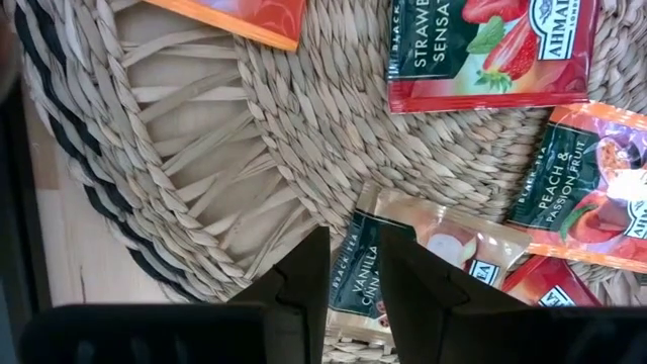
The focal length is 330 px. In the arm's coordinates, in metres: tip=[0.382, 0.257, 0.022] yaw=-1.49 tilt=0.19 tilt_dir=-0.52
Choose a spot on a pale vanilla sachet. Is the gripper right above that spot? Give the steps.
Pale vanilla sachet: at (358, 277)
Going straight down, the gripper lands at: (347, 227)
Offset right in the picture ≈ 0.004 m
Offset up in the picture ≈ -0.021 m
Picture right, in the arm's axes = (cos(yaw), sin(yaw)) = (cos(-1.49), sin(-1.49)) = (0.081, -0.997)
Picture up, in the arm's axes = (-sin(yaw), cos(yaw)) = (0.997, 0.081)
Move = offset right × picture right + offset up × picture up = 0.004 × (0.081, -0.997) + (-0.021) × (0.997, 0.081) = (-0.021, -0.006) m
Target = tip + move = (0.382, 0.257) + (-0.021, -0.006) = (0.361, 0.251) m
Length of the move = √((-0.021)² + (-0.006)²) = 0.022 m
Lined up (within 0.02 m)? 0.022 ≥ 0.02, so no
